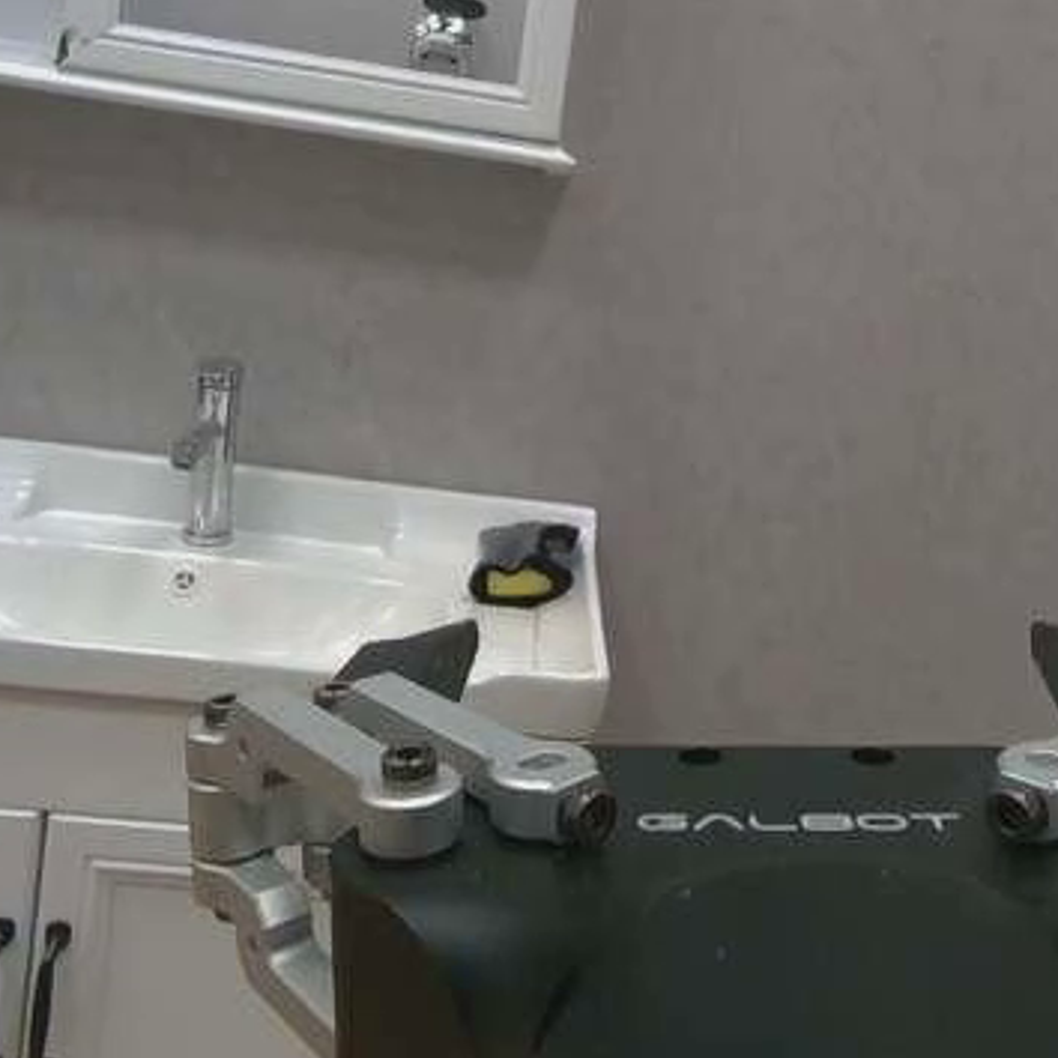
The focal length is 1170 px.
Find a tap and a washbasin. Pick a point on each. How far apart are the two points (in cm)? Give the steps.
Tap: pixel (207, 449), depth ≈ 116.6 cm
Washbasin: pixel (1, 563), depth ≈ 110.4 cm
Offset in the image plane ≈ 20.3 cm
Depth offset = 116.6 - 110.4 = 6.2 cm
Total distance = √(offset in the image plane² + depth offset²) = √(20.3² + 6.2²) = 21.2 cm
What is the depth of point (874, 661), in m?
1.377
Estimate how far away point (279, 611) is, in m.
1.150
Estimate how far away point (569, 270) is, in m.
1.279
